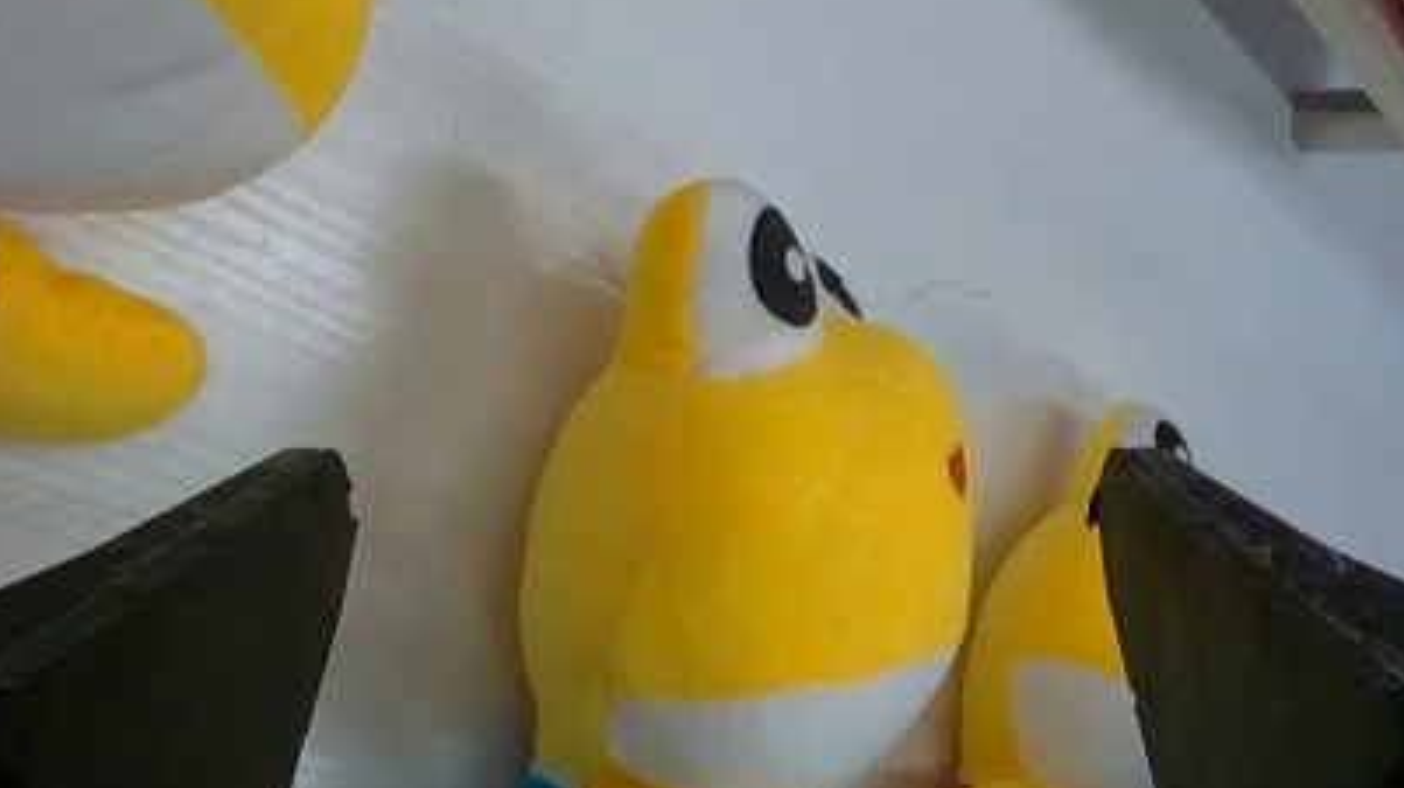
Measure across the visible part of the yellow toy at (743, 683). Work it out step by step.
Physical size ≈ 7.6 cm
Edges: (526, 652), (921, 709)
Size in the image = sqrt((921 - 526)^2 + (709 - 652)^2) = 399 px
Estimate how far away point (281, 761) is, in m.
0.132
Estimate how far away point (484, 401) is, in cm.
28.2
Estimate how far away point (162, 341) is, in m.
0.205
